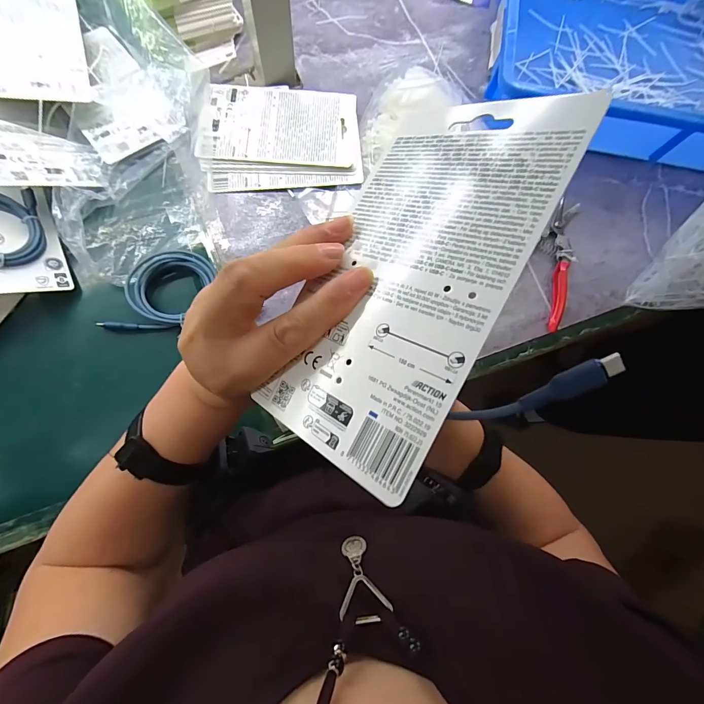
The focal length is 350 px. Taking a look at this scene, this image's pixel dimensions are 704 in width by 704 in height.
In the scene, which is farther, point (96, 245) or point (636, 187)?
point (636, 187)

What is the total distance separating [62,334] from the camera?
1.228 ft

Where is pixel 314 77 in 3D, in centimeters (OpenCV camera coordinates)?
(-4.7, -34.1, 43.8)

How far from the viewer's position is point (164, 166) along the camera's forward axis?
15.78 inches

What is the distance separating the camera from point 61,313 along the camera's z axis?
0.379 metres

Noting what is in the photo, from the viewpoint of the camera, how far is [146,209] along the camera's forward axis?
397 mm

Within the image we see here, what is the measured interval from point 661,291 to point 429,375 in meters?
0.421

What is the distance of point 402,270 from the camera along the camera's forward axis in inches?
6.22

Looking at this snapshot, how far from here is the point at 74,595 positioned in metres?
0.242

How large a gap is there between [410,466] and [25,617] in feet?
0.963

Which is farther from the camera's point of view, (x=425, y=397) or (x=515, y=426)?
(x=515, y=426)

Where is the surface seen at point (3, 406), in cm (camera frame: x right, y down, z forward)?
(-36.2, 5.6, 36.6)

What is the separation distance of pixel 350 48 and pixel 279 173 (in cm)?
20.3

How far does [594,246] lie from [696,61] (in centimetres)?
32.4

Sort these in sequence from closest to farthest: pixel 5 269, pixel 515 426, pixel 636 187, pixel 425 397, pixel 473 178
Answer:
1. pixel 425 397
2. pixel 473 178
3. pixel 5 269
4. pixel 636 187
5. pixel 515 426

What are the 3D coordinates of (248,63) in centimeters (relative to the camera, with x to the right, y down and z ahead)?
(-13.1, -36.6, 44.6)

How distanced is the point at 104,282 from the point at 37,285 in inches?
2.23

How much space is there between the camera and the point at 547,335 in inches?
15.45

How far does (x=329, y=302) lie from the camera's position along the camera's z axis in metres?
0.159

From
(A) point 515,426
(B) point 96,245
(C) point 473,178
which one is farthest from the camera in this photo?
(A) point 515,426

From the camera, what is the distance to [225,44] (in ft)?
1.463

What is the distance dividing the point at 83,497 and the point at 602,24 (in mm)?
801

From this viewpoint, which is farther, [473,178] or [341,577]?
[341,577]
